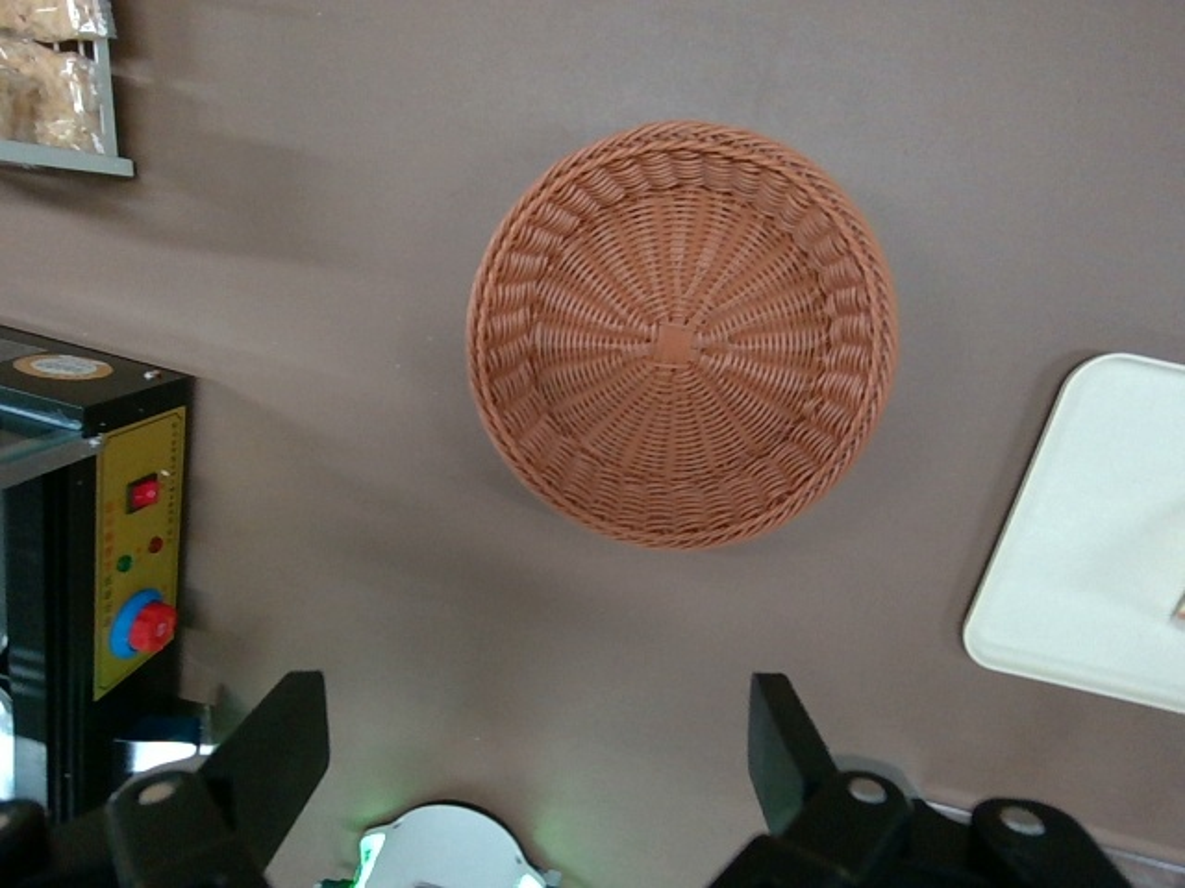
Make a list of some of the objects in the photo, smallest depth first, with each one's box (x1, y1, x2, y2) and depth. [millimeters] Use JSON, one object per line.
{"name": "black and yellow machine", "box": [0, 327, 193, 821], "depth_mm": 494}
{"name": "clear plastic bread bag", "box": [0, 37, 104, 154], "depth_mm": 505}
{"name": "round brown wicker basket", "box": [468, 122, 896, 548], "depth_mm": 532}
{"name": "white plastic tray", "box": [965, 353, 1185, 712], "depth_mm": 561}

